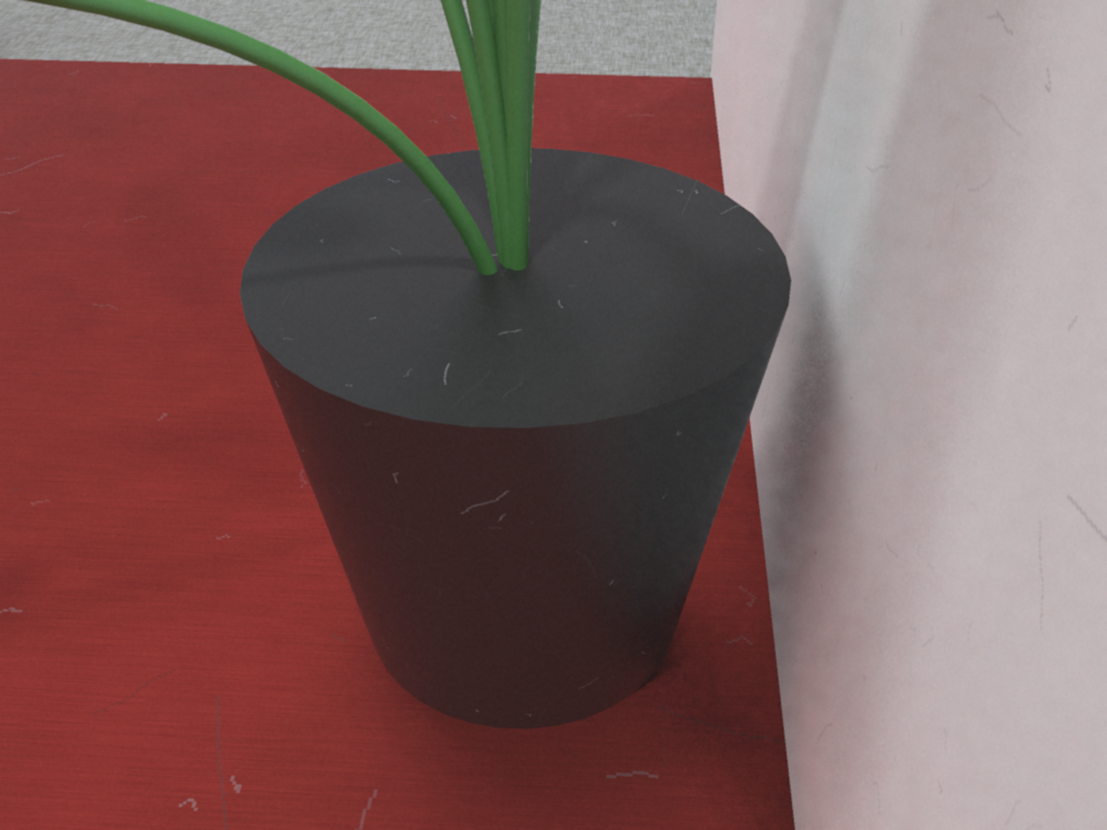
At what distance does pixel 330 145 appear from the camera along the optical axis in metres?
0.549

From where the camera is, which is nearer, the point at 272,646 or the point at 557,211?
the point at 557,211

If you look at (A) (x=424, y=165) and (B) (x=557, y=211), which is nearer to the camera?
(A) (x=424, y=165)

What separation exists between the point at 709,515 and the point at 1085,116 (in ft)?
0.525

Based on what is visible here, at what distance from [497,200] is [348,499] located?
2.68 inches

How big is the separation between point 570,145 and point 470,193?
0.280m

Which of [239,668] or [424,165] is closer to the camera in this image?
[424,165]

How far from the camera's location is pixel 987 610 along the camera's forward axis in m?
0.137

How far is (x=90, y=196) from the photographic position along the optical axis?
0.507 meters

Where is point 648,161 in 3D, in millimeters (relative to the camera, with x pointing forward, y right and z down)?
(536, 42, -114)

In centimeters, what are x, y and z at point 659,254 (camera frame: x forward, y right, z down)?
(25.8, 2.3, -3.5)

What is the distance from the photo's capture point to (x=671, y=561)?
25.9 centimetres

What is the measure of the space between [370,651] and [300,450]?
75 millimetres

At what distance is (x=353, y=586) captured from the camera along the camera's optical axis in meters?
0.279

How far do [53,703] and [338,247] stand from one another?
0.134 metres

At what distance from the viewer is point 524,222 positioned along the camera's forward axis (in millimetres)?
246

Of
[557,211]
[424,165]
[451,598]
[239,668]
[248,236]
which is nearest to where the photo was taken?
[424,165]

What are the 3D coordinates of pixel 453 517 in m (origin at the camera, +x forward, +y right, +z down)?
(0.229, -0.019, 0.020)

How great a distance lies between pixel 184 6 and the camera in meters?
3.508

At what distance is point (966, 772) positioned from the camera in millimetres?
143

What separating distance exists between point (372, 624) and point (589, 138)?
33.0 cm

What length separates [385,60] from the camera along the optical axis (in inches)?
124.75

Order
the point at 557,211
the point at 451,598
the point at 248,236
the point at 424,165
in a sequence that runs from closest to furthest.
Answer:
1. the point at 424,165
2. the point at 451,598
3. the point at 557,211
4. the point at 248,236
